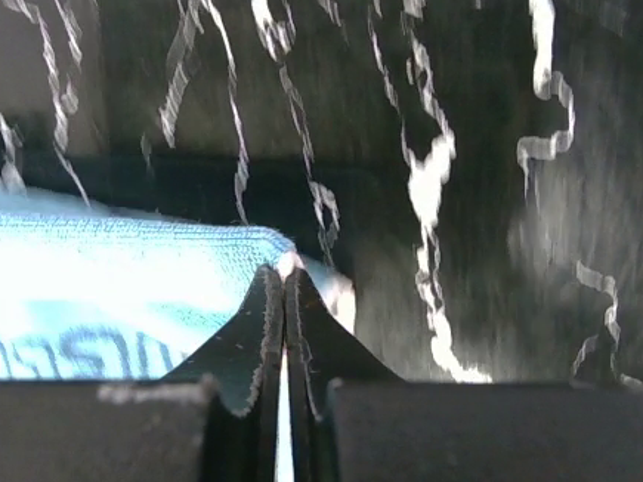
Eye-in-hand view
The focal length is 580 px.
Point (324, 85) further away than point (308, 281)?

yes

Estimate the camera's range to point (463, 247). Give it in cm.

20.1 centimetres

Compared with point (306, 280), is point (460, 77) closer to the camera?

no

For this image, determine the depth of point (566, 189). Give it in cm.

18.9 centimetres

